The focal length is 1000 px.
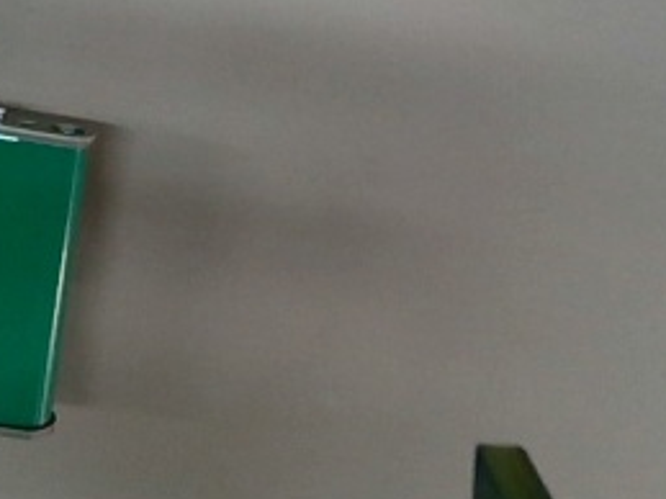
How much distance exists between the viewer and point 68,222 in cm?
47.5

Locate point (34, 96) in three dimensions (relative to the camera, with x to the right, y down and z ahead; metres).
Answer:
(-0.160, -0.081, 0.517)

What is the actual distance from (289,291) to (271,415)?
0.257 feet

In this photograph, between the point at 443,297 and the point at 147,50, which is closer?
the point at 147,50

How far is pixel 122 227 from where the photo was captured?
1.797 feet

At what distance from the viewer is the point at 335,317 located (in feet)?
1.90

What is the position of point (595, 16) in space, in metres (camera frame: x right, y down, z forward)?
(0.140, -0.125, 0.530)

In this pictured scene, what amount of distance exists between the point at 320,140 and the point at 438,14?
0.09 meters

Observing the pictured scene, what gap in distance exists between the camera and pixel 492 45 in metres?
0.53

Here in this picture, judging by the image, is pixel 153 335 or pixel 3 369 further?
pixel 153 335

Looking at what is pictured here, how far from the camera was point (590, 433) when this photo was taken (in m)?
0.62

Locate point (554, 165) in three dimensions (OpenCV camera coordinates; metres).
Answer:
(0.121, -0.047, 0.559)

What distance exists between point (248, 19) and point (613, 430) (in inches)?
12.88

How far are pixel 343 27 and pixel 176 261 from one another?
0.16 m

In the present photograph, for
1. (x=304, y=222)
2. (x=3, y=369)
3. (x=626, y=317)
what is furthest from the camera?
(x=626, y=317)

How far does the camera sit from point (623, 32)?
535 millimetres

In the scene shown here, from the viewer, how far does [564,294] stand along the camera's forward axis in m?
0.59

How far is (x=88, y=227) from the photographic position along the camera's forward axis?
0.55 m

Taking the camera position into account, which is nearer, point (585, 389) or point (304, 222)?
point (304, 222)

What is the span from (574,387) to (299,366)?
16.2 centimetres

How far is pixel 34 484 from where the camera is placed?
601 millimetres

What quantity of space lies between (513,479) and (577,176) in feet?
1.45

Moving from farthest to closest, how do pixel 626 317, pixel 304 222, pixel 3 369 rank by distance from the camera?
pixel 626 317
pixel 304 222
pixel 3 369
